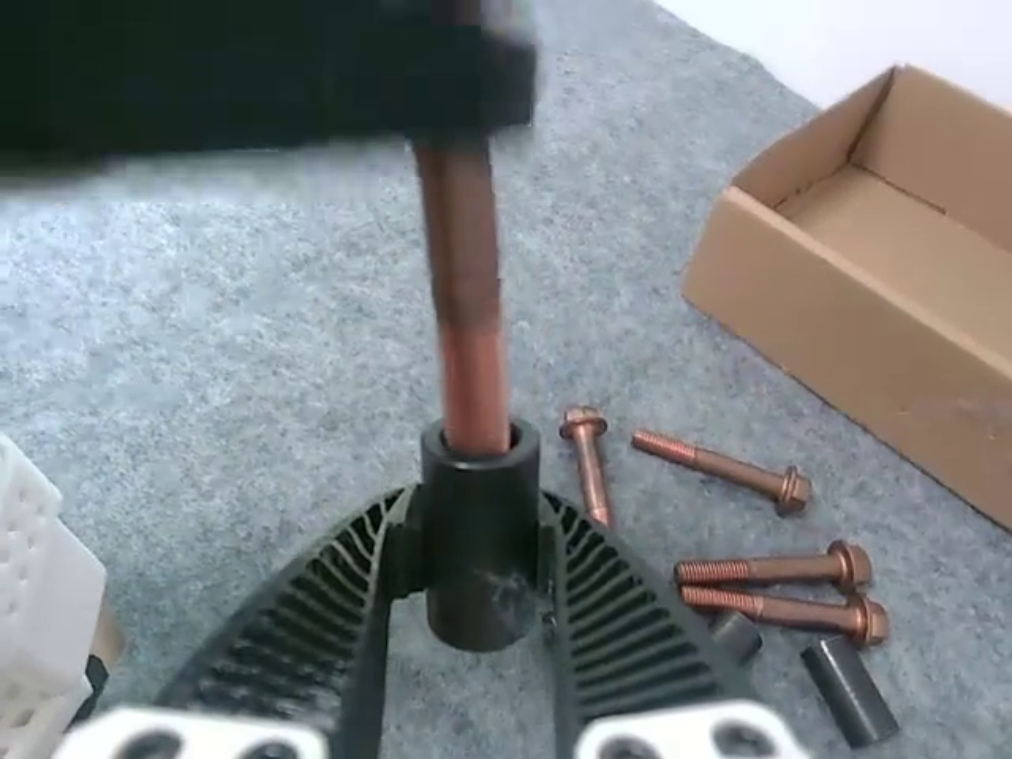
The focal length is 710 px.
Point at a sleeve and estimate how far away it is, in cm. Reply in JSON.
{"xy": [478, 554], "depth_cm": 12.0}
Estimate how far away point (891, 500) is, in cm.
31.2
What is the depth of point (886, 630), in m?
0.263
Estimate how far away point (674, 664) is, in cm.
8.6
